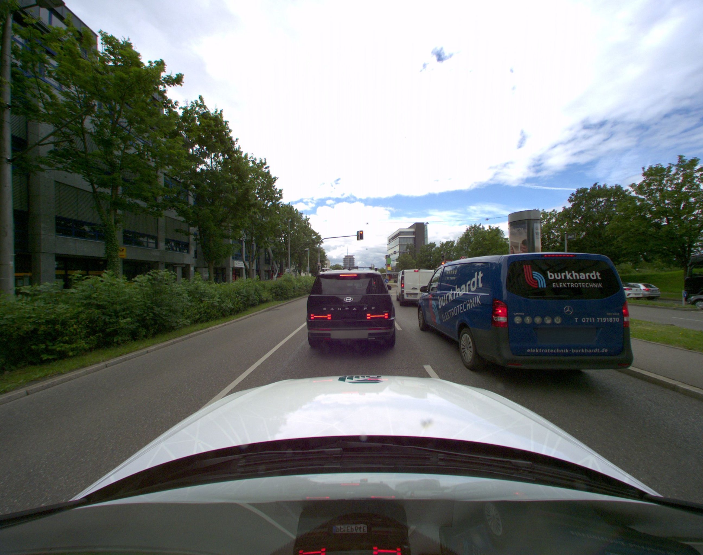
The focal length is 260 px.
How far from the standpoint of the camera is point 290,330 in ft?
25.9

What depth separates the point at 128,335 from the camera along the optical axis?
6.58 meters

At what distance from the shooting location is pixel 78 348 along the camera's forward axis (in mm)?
5244

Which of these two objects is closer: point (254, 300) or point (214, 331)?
point (214, 331)

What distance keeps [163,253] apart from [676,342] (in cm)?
2682

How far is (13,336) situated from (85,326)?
0.90 meters

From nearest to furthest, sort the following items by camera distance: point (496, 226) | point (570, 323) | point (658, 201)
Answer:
point (570, 323)
point (658, 201)
point (496, 226)

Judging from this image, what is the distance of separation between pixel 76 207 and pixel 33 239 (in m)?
2.59

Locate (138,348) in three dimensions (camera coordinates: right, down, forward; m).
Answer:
(-4.97, 1.63, 6.00)

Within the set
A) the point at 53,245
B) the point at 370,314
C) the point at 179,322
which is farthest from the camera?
the point at 53,245

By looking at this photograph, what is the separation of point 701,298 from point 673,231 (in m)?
8.87

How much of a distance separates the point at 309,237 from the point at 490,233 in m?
32.6

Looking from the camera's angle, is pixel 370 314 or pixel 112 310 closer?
pixel 370 314

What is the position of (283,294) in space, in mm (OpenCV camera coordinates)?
(-4982, 1235, 17890)

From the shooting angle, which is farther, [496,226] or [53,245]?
[496,226]

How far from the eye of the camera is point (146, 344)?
6.47 metres

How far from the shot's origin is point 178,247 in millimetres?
22787

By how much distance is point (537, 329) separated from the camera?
11.1ft

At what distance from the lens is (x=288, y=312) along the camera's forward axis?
12878mm

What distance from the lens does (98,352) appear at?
220 inches

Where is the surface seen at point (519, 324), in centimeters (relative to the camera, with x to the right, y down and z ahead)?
(211, 62, 339)

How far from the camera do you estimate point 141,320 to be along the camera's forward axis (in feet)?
22.5

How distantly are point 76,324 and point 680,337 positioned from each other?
509 inches
